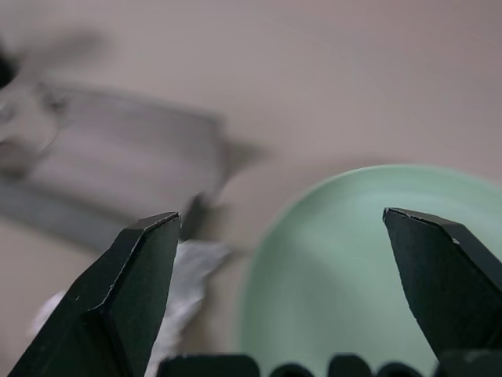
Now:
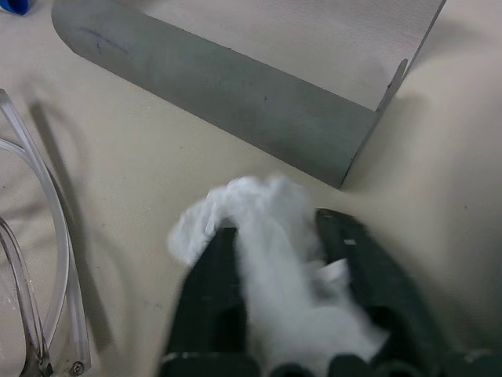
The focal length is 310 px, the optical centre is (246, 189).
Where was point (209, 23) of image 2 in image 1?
[70, 178]
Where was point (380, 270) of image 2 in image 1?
on the gripper
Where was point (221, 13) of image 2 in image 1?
[78, 170]
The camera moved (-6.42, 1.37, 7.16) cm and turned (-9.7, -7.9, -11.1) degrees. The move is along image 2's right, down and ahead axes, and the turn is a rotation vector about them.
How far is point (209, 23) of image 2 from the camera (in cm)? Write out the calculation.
In image 1: (70, 178)
Lens distortion: small
Without the rotation = (70, 178) rotated by (9.7, 7.9, 11.1) degrees = (129, 99)
Disparity in x = 129 - 209 = -80 px
Pixels from centre = 129 - 246 = -117 px
Depth = (focal length * move right - pixels from centre * move ahead) / disparity = (310 * (-6.42) - (-117) * 7.16) / (-80) = (-1990.2 - (-837.72)) / (-80) = -1152.48 / (-80) = 14.4 cm
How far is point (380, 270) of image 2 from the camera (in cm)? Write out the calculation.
In image 1: it moves with the camera, so can't triangulate
Depth by eye: about 6.9 cm
